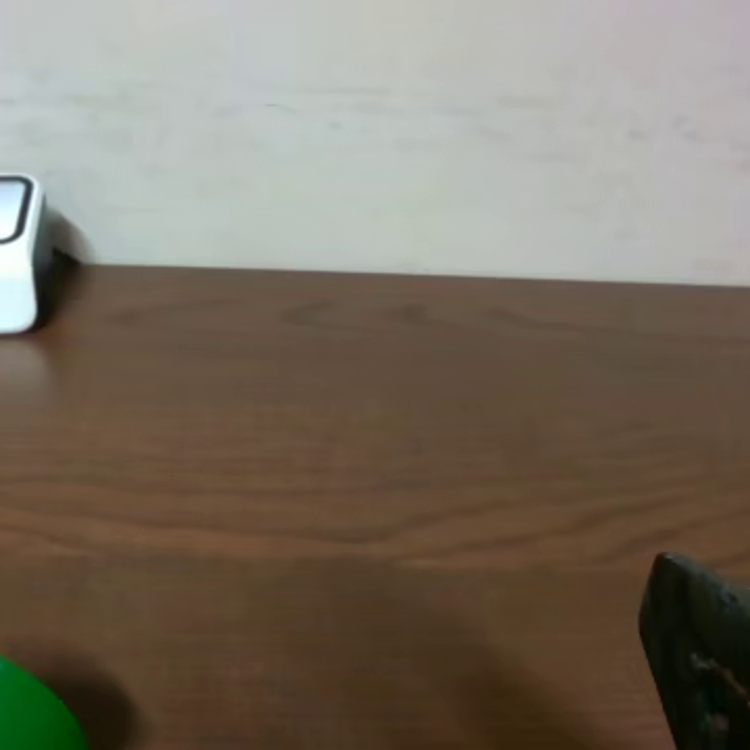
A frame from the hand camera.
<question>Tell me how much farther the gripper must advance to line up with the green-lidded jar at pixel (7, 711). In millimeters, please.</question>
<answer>approx. 61 millimeters</answer>
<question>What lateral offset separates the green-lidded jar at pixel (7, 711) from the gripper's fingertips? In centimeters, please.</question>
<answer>left 8.0 centimeters</answer>
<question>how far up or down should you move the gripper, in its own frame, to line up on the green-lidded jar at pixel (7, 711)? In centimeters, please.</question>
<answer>down 9.5 centimeters</answer>
